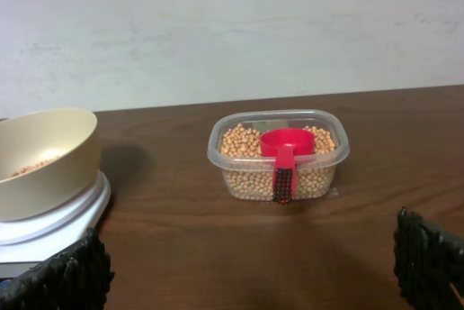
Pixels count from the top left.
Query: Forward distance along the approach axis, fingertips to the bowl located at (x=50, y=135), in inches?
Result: Around 11.6 in forward.
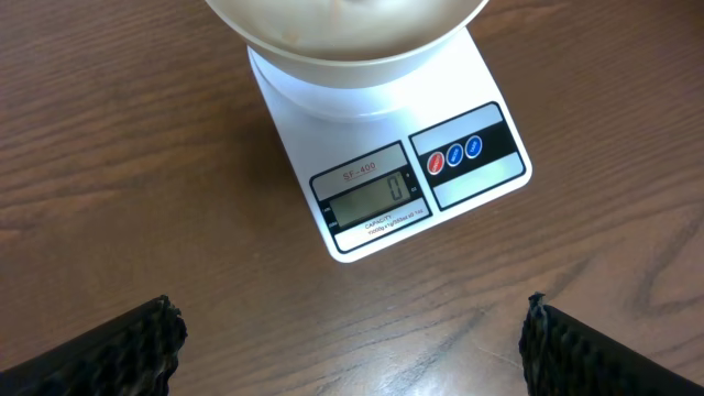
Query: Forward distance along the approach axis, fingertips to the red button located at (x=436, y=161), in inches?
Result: Around 6.2 in forward.
